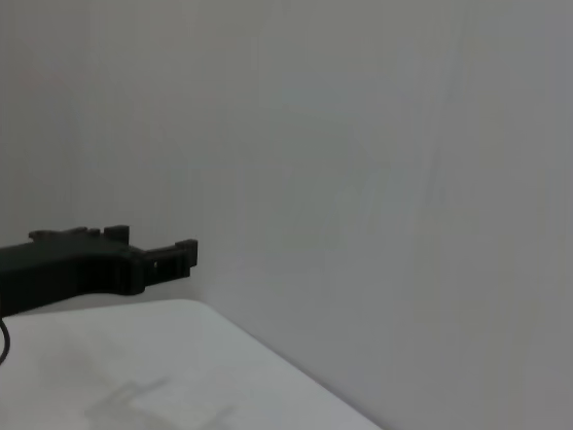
- How far from the camera would you say point 486,366 is?
A. 0.278 m
B. 0.448 m
C. 0.172 m
D. 0.722 m
- B.
- For this image, is point 29,171 less than 2 m away from the camera?
A. No
B. Yes
- B.
- Does point 473,59 appear deeper in the image than point 81,103?
A. Yes
B. No
- B.
- Estimate the real-world distance between point 29,171 and point 383,425.
A. 0.494 m
B. 0.762 m
C. 1.174 m
- B.
- Find the distance between point 383,425 and the camera.
A. 0.520 m
B. 0.250 m
- A.
- How much distance separates the camera from point 467,72?
A. 0.451 m
B. 0.653 m
- A.
